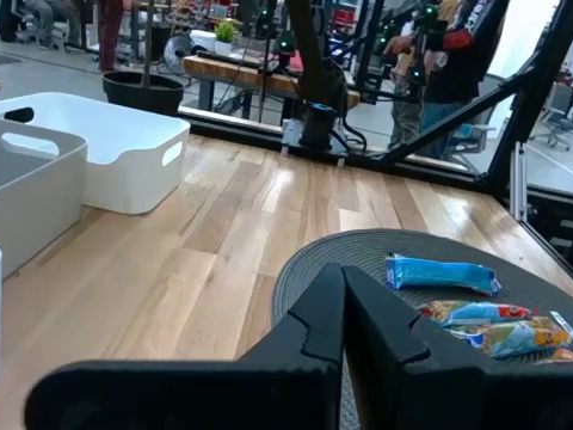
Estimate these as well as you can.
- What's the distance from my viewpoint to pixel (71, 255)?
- about 36.1 centimeters
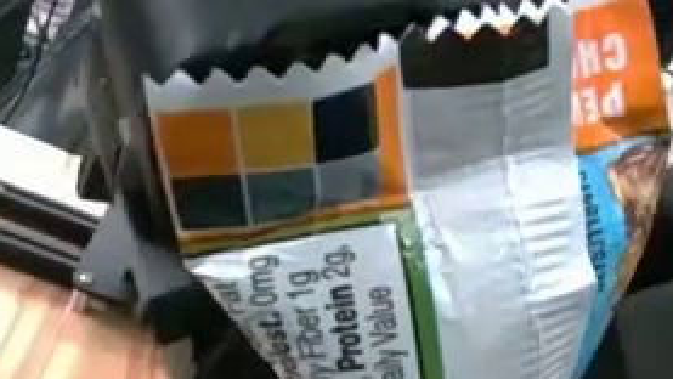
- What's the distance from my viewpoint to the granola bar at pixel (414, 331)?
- about 6.6 centimeters
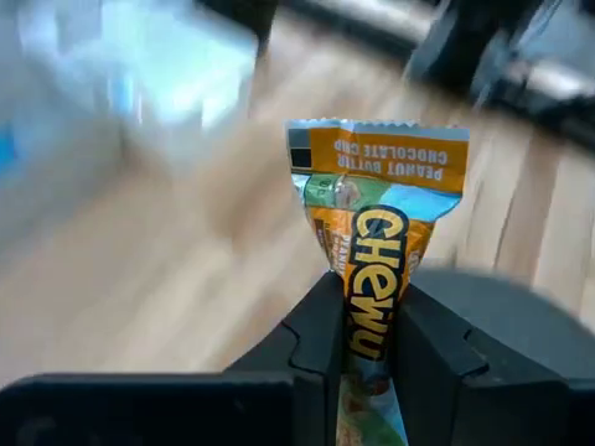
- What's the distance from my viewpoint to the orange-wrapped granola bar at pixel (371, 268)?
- about 8.5 centimeters
